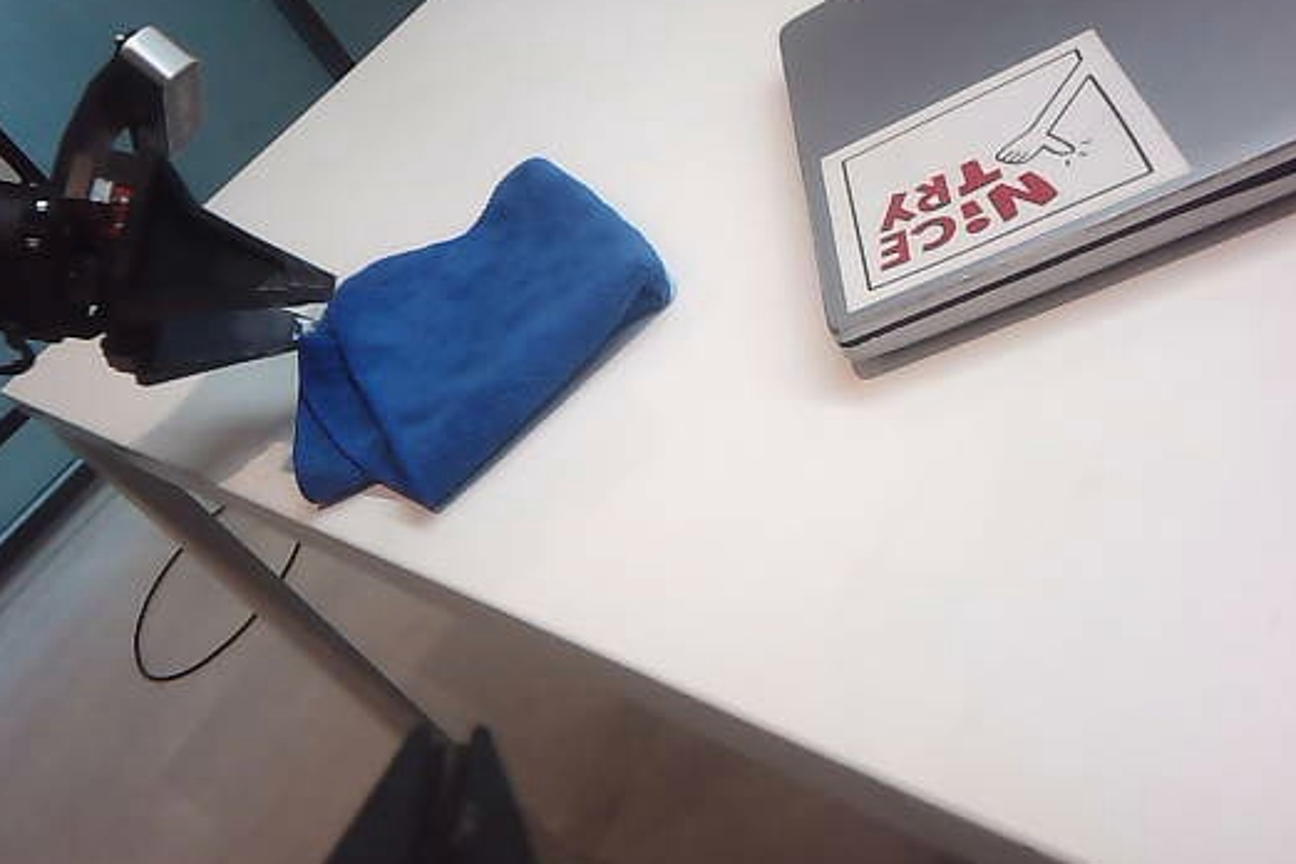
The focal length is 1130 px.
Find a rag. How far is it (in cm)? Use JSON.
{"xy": [475, 328], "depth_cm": 45.3}
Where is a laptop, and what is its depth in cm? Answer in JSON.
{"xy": [1093, 117], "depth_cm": 31.6}
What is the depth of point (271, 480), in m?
0.484
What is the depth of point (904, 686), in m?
0.238
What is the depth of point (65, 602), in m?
2.300
